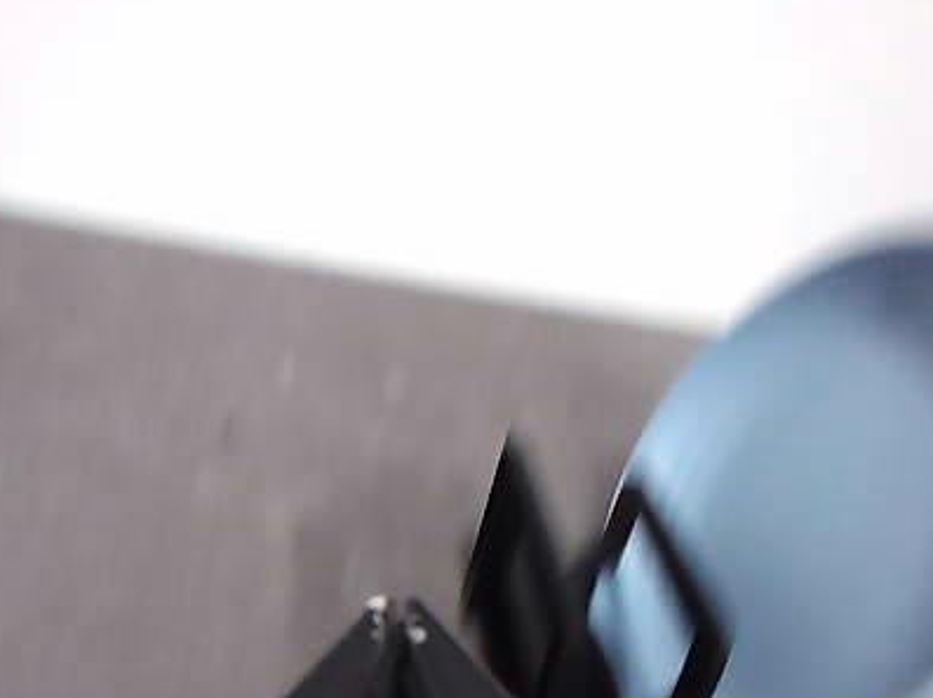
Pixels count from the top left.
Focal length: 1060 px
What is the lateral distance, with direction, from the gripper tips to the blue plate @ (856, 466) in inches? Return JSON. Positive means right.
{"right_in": 6.7}

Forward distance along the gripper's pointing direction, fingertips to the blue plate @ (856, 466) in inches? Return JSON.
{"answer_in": 9.8}

